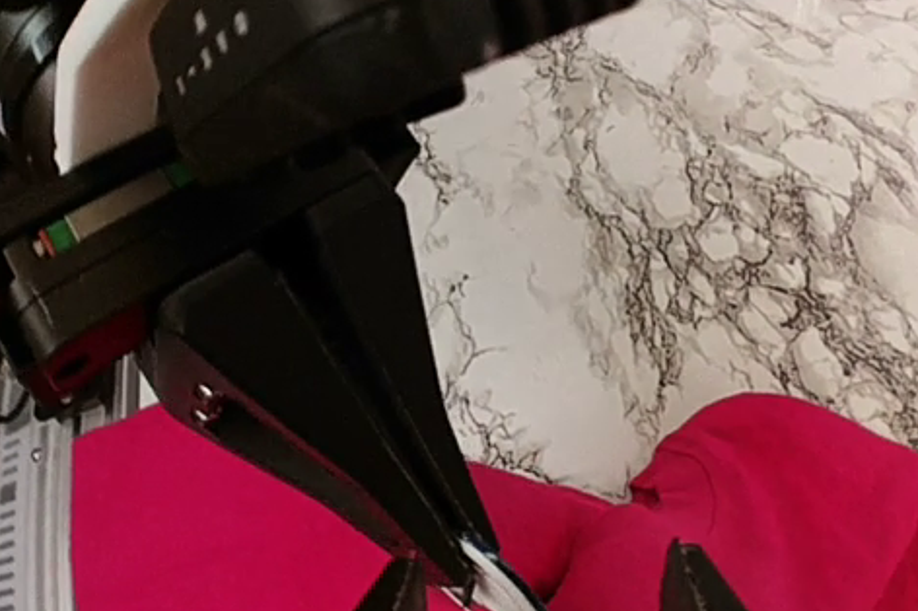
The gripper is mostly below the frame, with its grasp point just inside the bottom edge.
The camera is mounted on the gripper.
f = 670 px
vertical error from the tool axis to the red cloth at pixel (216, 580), wrist view (cm; count up as positive): -18.6
the red cloth L/R of the fingertips: left
the red cloth distance along gripper axis (cm): 12.0
